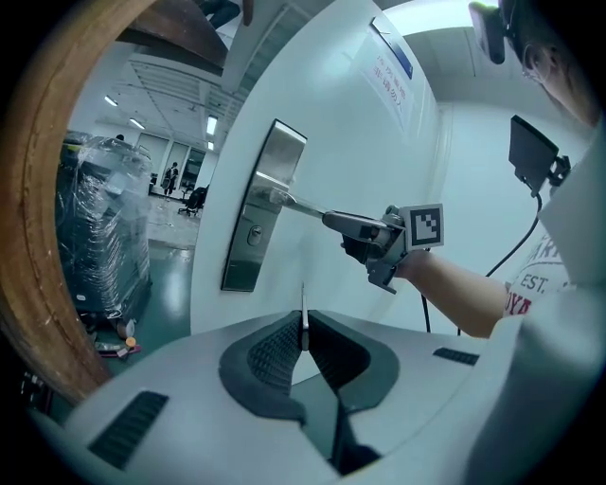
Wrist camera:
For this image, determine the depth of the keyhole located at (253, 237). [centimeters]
25.3 cm.
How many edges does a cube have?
A cube has twelve edges.
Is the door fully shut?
No, it is open, with another room visible past its edge.
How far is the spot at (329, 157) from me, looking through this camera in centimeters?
28.2 cm.
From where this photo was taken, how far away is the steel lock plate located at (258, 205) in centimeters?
23.6 cm.
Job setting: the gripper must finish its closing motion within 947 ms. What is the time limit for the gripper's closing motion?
947 ms
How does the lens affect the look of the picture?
Strong fisheye distortion with dark corners
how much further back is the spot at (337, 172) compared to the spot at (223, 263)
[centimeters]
6.3 cm.
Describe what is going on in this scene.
A person holding a gripper device with a black-and-white square marker reaches toward the metal handle plate on a white door. The door stands open, and beyond it are a plastic-wrapped stack, an office chair and someone in the distance. The camera's own gripper, with dark jaws, fills the bottom of the view.
